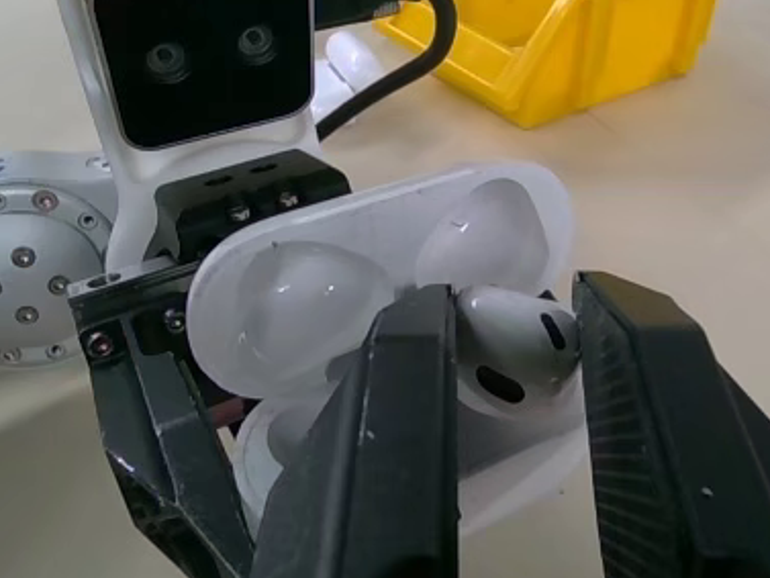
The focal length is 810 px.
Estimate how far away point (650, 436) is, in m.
0.067
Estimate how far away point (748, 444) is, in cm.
6.7
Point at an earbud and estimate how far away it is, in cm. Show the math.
Position in the image: (519, 352)
Opposite edges: (517, 293), (517, 409)
Span in pixels = 409 - 293 = 116 px
True span ≈ 1.4 cm
Depth = focal length × true span / span in pixels = 810 × 1.4 / 116 = 9.8 cm
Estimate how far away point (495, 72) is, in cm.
39.3
